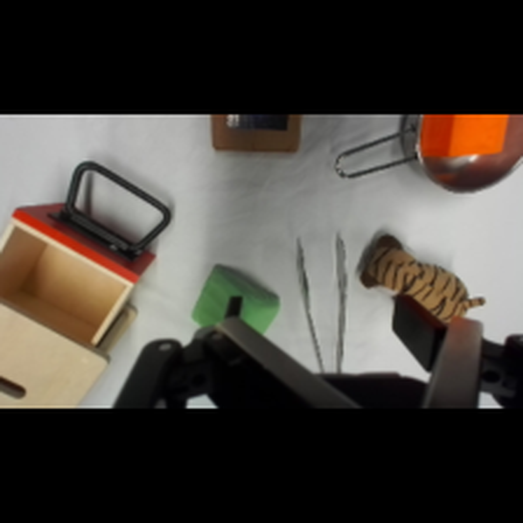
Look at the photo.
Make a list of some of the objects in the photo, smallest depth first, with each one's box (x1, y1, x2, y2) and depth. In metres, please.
- brown box: [212, 114, 301, 152], 0.290 m
- orange block: [420, 114, 509, 156], 0.306 m
- metal pan: [336, 114, 523, 191], 0.342 m
- tiger toy: [360, 236, 486, 322], 0.344 m
- green block: [191, 266, 280, 334], 0.354 m
- wooden box: [0, 205, 154, 409], 0.358 m
- brown box: [0, 219, 133, 348], 0.359 m
- metal tongs: [297, 236, 348, 374], 0.392 m

